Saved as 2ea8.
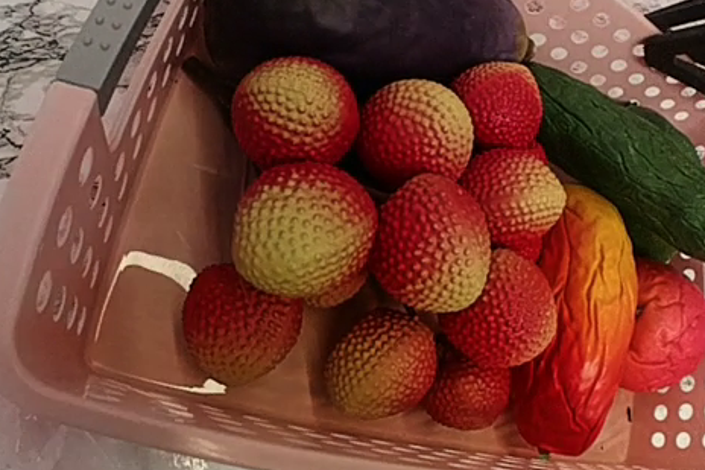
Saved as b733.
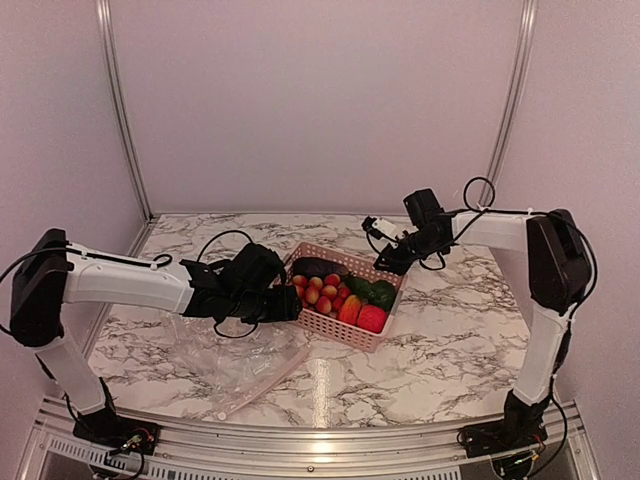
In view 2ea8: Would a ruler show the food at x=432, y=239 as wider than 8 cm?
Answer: nope
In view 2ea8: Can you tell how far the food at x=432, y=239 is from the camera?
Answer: About 13.3 cm from the camera.
